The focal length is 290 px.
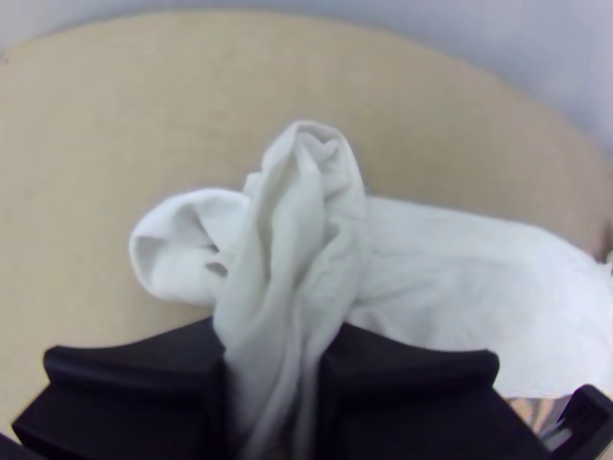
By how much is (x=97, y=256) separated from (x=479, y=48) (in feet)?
1.323

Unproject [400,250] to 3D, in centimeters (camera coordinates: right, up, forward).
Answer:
(4.8, -1.0, 14.5)

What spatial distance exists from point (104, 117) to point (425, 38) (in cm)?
30.9

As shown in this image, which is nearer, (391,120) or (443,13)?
(391,120)

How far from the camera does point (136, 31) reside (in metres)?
0.179

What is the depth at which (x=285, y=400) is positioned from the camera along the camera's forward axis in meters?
0.062

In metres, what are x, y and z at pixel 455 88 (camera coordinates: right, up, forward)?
(0.135, 0.123, 0.214)

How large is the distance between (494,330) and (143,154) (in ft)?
0.774

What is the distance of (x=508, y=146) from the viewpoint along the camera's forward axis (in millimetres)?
208

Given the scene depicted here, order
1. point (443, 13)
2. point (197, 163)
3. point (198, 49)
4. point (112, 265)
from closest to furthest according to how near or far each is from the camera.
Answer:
point (112, 265) < point (197, 163) < point (198, 49) < point (443, 13)

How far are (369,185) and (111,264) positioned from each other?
5.99 inches

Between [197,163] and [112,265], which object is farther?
[197,163]

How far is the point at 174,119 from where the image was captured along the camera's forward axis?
0.528ft

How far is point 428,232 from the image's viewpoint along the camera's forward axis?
154 mm

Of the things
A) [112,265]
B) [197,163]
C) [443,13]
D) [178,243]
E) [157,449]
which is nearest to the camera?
[157,449]

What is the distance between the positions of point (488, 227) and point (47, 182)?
290 millimetres

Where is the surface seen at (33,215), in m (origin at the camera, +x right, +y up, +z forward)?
(-0.174, 0.011, 0.128)

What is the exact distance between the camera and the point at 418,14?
219 millimetres

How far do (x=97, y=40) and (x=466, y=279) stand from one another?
340 millimetres

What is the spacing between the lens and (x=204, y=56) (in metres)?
0.179

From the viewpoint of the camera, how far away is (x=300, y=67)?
0.188m

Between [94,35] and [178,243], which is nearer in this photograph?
[178,243]

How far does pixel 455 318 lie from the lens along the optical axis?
14.1 centimetres
